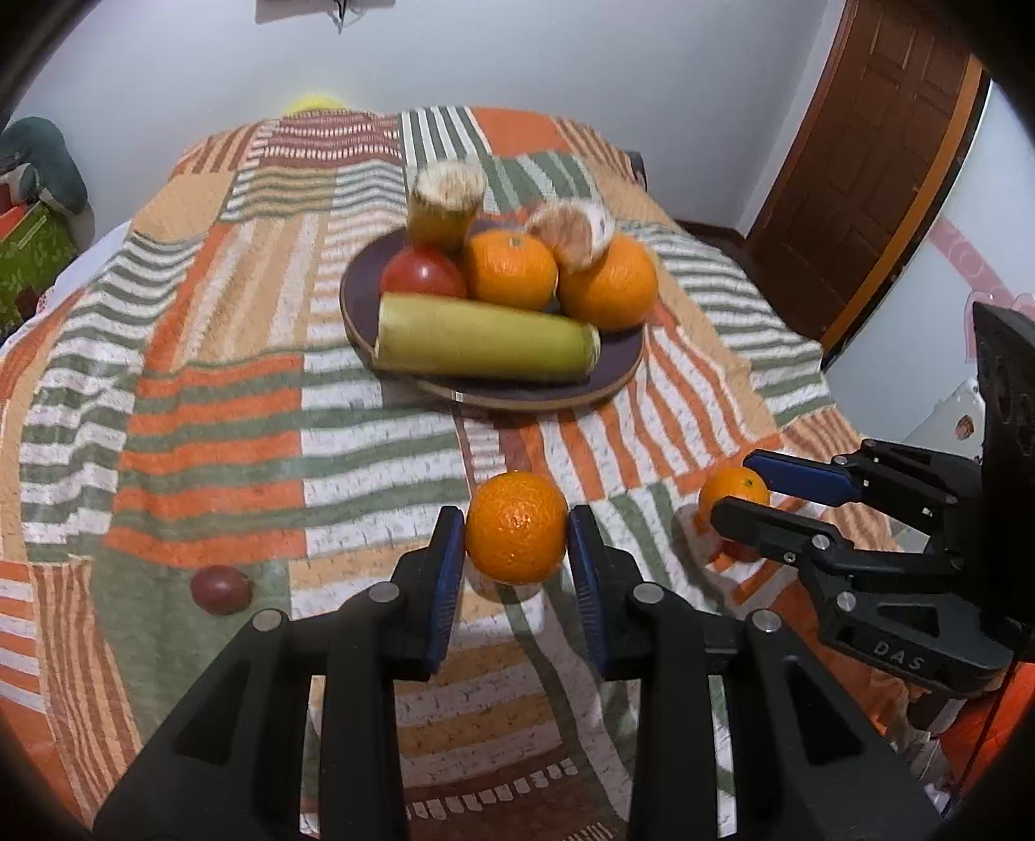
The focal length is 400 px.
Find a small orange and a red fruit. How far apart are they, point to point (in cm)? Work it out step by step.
Small orange: at (519, 512), depth ~ 11.1 cm
Red fruit: at (422, 270), depth ~ 18.6 cm
Gap across the image ~ 11.2 cm
Depth gap = 18.6 - 11.1 = 7.5 cm
Total distance = sqrt(gap across the image**2 + depth gap**2) = sqrt(11.2**2 + 7.5**2) = 13.5 cm
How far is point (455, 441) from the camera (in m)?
0.18
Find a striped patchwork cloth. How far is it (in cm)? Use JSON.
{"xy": [195, 413], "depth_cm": 15.8}
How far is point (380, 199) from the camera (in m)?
0.31
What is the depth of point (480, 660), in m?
0.12
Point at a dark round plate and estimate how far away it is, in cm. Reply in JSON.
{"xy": [361, 284], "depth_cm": 21.4}
